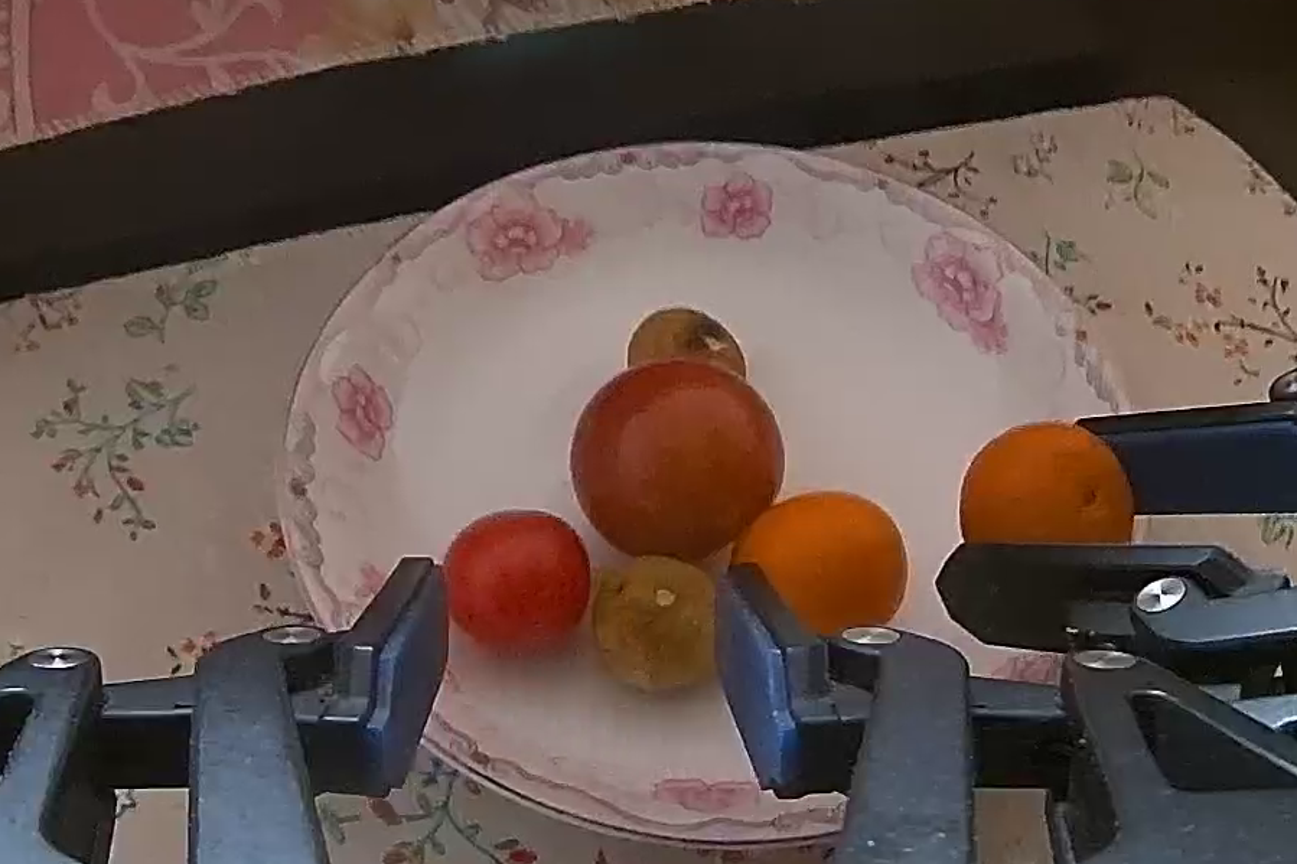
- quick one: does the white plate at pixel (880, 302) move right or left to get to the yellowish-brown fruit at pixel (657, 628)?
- Left
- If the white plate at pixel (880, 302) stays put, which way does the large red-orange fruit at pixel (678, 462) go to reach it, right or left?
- Right
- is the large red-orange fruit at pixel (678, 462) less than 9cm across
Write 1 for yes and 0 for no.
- 1
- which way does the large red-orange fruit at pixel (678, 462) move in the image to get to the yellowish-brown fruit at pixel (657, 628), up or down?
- Down
